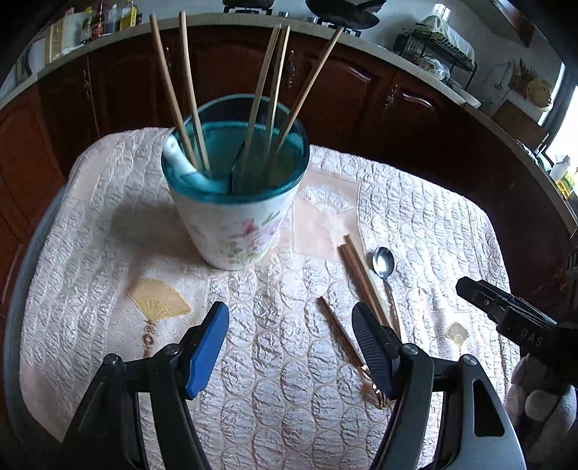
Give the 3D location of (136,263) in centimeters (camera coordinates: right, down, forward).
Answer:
(-16.5, 1.6, 19.9)

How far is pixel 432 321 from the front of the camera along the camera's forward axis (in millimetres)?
238

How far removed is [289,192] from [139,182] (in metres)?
0.220

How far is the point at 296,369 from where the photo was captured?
181 millimetres

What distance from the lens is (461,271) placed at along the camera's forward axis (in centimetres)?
30.6

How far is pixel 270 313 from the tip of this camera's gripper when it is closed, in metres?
0.083

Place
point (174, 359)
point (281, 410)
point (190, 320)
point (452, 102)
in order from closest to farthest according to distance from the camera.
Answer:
point (174, 359) → point (281, 410) → point (190, 320) → point (452, 102)

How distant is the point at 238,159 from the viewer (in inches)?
7.82

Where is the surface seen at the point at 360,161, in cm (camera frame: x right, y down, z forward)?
(11.1, -13.4, 31.2)

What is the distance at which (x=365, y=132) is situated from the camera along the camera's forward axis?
77.9 cm

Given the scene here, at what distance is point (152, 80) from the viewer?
19.99 inches

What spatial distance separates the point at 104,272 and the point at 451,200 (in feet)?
1.837

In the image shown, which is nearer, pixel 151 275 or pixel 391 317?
pixel 151 275

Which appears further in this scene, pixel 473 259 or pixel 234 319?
pixel 473 259

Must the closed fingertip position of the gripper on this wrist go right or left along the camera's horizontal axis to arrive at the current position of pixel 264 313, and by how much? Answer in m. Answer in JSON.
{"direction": "left", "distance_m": 0.022}

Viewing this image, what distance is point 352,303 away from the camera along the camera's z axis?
233 mm

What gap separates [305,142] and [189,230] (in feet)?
0.402

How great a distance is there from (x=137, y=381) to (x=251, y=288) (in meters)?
0.162

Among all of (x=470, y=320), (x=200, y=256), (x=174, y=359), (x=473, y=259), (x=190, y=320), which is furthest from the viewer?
(x=473, y=259)

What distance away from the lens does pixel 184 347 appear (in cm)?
7.8

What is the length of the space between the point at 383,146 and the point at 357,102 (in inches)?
9.75

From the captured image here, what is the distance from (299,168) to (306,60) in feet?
2.239

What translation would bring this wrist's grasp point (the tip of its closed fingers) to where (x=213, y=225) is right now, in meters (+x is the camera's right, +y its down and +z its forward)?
(-0.054, -0.051, 0.023)

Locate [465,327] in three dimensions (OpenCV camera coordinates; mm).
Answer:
(269, 119, 241)

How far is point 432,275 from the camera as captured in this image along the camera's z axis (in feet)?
0.933

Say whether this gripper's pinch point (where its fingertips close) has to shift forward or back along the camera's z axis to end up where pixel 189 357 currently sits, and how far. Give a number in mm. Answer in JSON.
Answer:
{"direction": "back", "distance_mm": 58}

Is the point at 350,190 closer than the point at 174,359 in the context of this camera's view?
No
